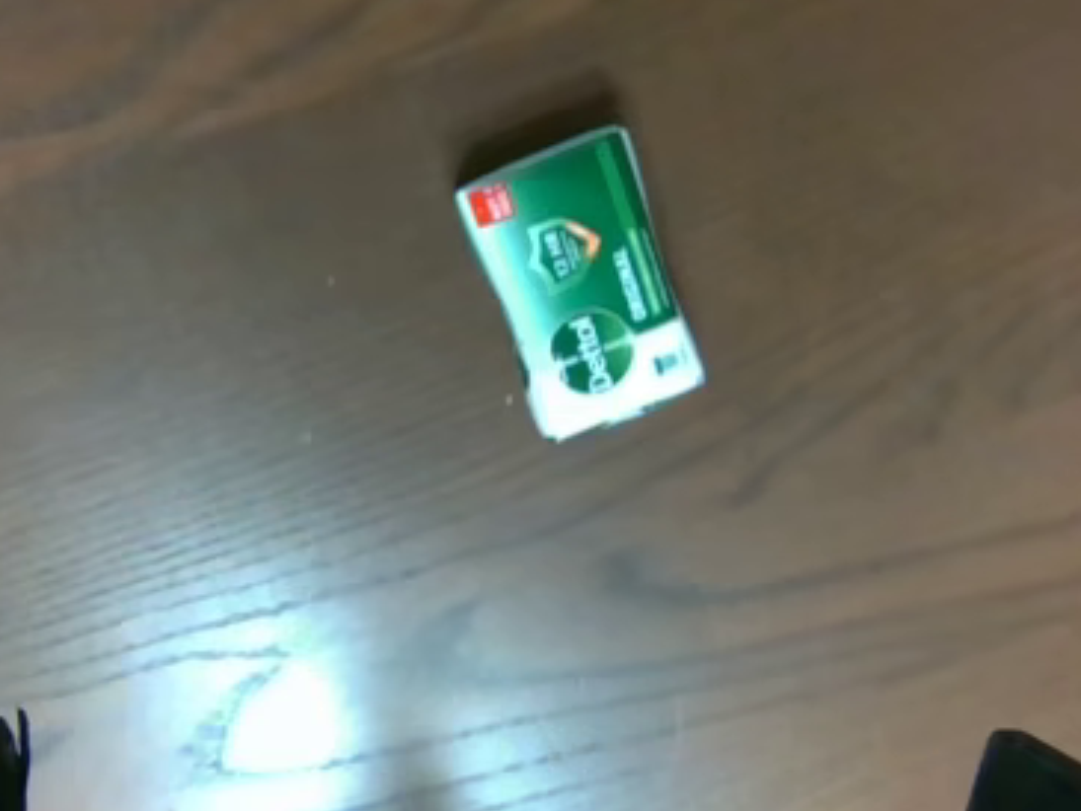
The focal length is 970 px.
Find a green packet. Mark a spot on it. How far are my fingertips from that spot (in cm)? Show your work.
Where the fingertips would meet: at (489, 800), depth ≈ 9.5 cm
Green packet: at (555, 217), depth ≈ 29.2 cm
Ahead = object depth − fingertip depth = 29.2 − 9.5 = 19.7 cm
Right of the fingertips ≈ 2.0 cm
Down from the fingertips ≈ -10.5 cm
Total distance = √(ahead² + right² + down²) = √(19.7² + 2.0² + (-10.5)²) = 22.4 cm
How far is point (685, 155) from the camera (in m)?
0.320
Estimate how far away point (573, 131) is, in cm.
31.4
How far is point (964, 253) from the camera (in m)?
0.340
